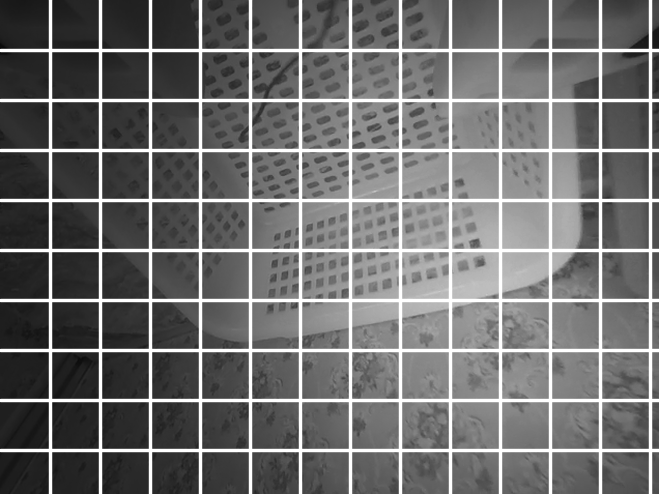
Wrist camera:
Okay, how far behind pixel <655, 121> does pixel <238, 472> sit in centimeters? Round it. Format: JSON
{"answer_cm": 6}
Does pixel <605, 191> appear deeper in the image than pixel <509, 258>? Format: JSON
{"answer": true}
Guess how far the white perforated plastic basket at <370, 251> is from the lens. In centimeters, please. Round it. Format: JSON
{"answer_cm": 30}
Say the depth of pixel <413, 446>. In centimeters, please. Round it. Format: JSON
{"answer_cm": 28}
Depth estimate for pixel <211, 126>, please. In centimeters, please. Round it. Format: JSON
{"answer_cm": 31}
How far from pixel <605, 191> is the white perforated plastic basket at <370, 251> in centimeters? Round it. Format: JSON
{"answer_cm": 19}
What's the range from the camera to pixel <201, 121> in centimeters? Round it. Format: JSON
{"answer_cm": 30}
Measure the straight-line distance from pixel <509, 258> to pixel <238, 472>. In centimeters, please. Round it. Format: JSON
{"answer_cm": 27}
